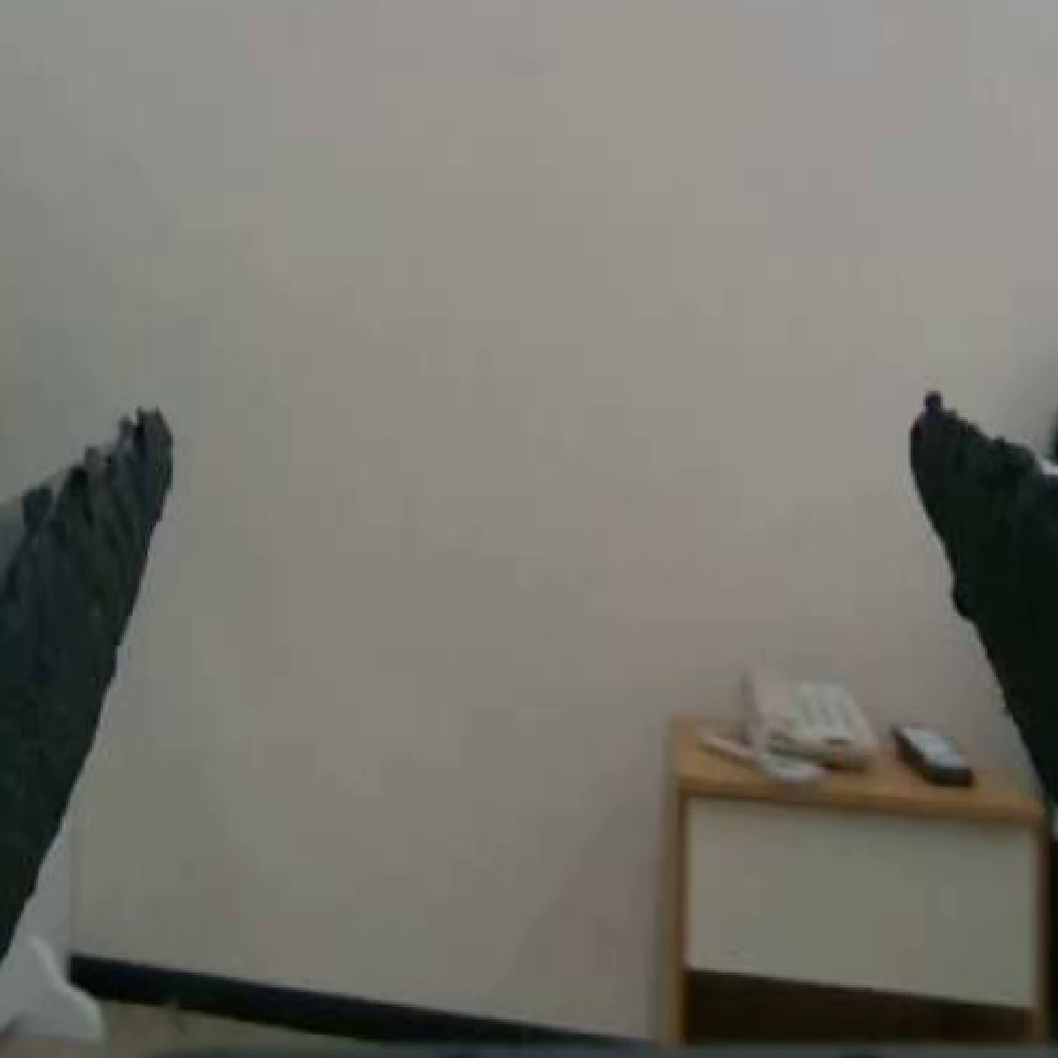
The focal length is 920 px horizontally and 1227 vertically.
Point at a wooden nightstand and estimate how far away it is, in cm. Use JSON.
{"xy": [844, 908], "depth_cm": 100.2}
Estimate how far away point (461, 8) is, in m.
1.469
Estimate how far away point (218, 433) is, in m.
1.539
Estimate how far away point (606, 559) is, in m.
1.416
